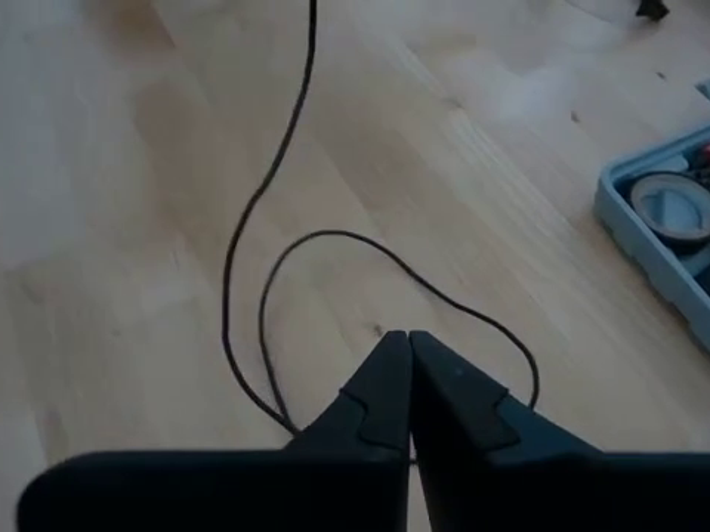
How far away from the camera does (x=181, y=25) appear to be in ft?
1.06

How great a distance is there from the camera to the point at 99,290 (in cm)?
22.9

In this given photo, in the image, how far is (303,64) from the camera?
0.993 feet

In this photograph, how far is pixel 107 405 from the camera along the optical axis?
0.20 meters

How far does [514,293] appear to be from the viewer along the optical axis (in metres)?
0.22

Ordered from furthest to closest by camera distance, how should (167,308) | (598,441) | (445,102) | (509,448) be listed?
(445,102) > (167,308) > (598,441) > (509,448)

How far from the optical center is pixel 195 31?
319mm

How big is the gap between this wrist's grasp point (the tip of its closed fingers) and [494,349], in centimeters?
11.5

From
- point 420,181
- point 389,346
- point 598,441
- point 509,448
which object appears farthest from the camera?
point 420,181

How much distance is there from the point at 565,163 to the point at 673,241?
0.235 feet

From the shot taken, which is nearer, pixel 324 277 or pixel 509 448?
pixel 509 448

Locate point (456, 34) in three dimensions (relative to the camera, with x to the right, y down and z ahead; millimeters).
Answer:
(66, -151, 314)

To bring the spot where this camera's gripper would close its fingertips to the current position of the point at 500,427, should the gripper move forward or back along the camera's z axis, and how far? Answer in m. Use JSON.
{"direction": "back", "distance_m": 0.046}

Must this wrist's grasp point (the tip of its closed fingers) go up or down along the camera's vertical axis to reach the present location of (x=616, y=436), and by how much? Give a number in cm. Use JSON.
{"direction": "down", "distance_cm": 5.0}

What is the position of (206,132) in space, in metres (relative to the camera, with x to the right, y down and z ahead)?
(-0.085, -0.076, 0.276)

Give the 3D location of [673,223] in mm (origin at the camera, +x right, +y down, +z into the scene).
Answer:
(147, -19, 219)

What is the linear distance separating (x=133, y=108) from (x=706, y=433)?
33.1 centimetres

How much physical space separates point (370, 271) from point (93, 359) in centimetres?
13.0

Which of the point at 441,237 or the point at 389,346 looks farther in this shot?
the point at 441,237

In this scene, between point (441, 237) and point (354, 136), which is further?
point (354, 136)

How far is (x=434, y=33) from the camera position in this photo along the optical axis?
0.32 metres

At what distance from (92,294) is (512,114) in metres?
0.24

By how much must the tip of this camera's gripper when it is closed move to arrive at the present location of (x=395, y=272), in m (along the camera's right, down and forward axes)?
(0.008, -0.016, 0.122)

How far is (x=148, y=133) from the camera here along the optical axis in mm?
276

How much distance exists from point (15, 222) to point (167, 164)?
0.08 meters

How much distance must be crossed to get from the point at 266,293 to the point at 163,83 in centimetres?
16.2

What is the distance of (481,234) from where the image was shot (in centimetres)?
24.0
